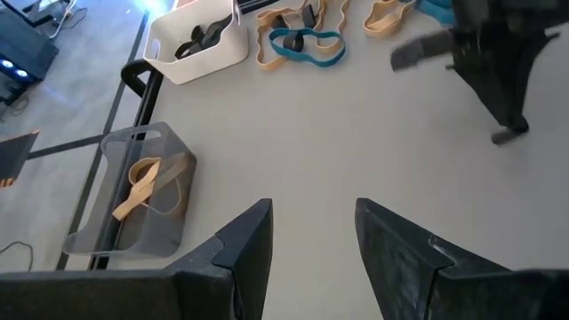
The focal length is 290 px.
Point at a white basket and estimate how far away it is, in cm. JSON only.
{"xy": [224, 56], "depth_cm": 54.9}
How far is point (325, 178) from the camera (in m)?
0.40
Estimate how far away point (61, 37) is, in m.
3.05
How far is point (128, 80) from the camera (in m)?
0.65
